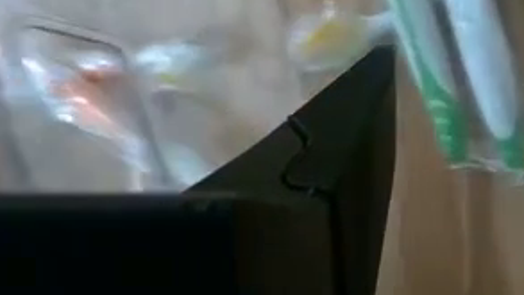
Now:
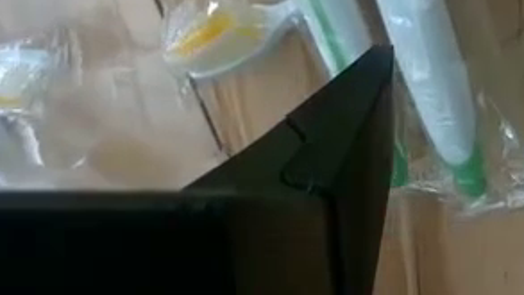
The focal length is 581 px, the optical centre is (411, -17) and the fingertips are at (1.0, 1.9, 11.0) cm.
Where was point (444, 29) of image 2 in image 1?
[497, 37]
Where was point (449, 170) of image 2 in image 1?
[497, 140]
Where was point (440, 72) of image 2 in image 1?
[492, 67]
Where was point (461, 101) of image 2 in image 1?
[508, 90]
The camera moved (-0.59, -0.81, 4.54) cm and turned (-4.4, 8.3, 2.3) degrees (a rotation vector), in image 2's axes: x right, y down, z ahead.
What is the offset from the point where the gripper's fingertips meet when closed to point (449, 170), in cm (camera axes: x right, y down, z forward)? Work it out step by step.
Match in image 1: (497, 140)
Lens distortion: small
Corrected for the turn = (497, 140) rotated by (4.4, -8.3, -2.3) degrees = (417, 90)
Parallax in y = 90 - 170 = -80 px
Pixels from centre = 90 - (-17) = 107 px
Depth = (focal length × move down - pixels from centre × move ahead) / parallax = (581 × (-0.81) - 107 × 4.54) / (-80) = (-470.61 - 485.78) / (-80) = -956.39 / (-80) = 12.0 cm
Right of the camera = (x - centre x) × depth / focal length = (449 - 411) × 12.0 / 581 = 0.8 cm
Down from the camera = (y - centre y) × depth / focal length = (170 - (-17)) × 12.0 / 581 = 3.9 cm
Offset = (right, down, depth) - fingertips = (0.8, 3.9, 12.0) - (1.0, 1.9, 11.0) = (-0.2, 2.0, 1.0) cm
Between the fingers? no
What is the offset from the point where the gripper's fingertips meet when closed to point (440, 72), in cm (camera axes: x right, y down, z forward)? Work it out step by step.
Match in image 1: (492, 67)
Lens distortion: small
Corrected for the turn = (492, 67) rotated by (4.4, -8.3, -2.3) degrees = (409, 20)
Parallax in y = 20 - 72 = -52 px
Pixels from centre = 20 - (-17) = 37 px
Depth = (focal length × move down - pixels from centre × move ahead) / parallax = (581 × (-0.81) - 37 × 4.54) / (-52) = (-470.61 - 167.98) / (-52) = -638.59 / (-52) = 12.3 cm
Right of the camera = (x - centre x) × depth / focal length = (440 - 411) × 12.3 / 581 = 0.6 cm
Down from the camera = (y - centre y) × depth / focal length = (72 - (-17)) × 12.3 / 581 = 1.9 cm
Offset = (right, down, depth) - fingertips = (0.6, 1.9, 12.3) - (1.0, 1.9, 11.0) = (-0.4, 0.0, 1.3) cm
Between the fingers? maybe
